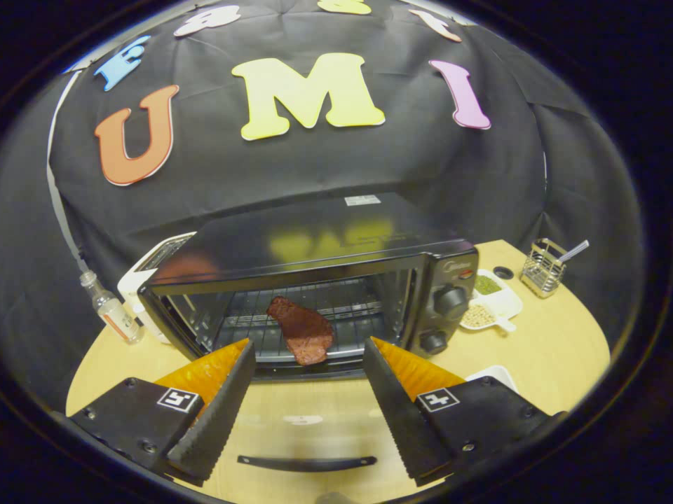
- distance camera to point [309, 239]: 21 cm
- relative depth the white divided dish at [491, 297] wrt the toaster oven at [312, 280]: 16 cm
- nearer of point [195, 208] and point [315, 361]: point [315, 361]
- closer to viewer point [267, 241] vs point [235, 197]: point [267, 241]
- distance between the toaster oven at [312, 280] and the white divided dish at [491, 297]: 35 cm
- depth of point [313, 135]: 48 cm
- point [268, 196] depth estimate: 53 cm
- estimated 3D distance, point [309, 239] to point [268, 196]: 38 cm
